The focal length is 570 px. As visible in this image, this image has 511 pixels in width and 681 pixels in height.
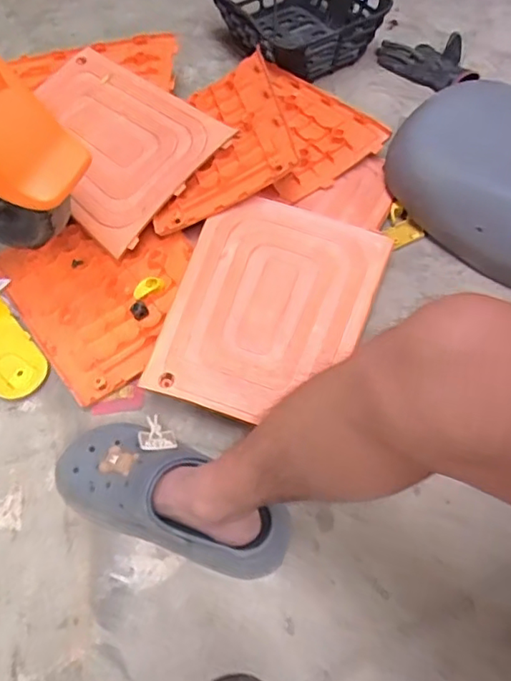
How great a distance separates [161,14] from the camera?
1213 millimetres

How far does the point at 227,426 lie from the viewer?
71.1 cm

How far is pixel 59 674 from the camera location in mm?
611

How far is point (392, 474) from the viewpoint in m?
0.395

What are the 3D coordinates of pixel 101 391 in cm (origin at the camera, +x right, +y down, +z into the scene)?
(-19.7, 6.4, 74.0)

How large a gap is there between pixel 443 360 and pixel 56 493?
551 mm

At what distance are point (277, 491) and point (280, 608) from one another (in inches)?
7.87

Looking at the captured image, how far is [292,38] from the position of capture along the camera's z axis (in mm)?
1148

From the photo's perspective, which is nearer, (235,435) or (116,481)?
(116,481)

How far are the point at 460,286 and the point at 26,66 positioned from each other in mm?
883

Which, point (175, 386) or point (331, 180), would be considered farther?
point (331, 180)

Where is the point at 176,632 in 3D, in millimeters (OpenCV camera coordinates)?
(-81, 299, 620)

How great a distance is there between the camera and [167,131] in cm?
85.1

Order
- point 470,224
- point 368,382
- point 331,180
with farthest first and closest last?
1. point 331,180
2. point 470,224
3. point 368,382

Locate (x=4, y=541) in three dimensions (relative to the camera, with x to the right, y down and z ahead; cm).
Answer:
(-28.6, 22.6, 67.9)

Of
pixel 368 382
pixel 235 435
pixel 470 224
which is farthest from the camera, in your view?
pixel 470 224

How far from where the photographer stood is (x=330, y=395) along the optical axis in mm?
389

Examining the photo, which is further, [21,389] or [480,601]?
[21,389]

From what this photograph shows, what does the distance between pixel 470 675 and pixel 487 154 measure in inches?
24.94

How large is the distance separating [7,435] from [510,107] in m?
0.837

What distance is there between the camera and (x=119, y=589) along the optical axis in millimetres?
643

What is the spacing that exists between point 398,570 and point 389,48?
3.183 feet

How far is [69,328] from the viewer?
791mm
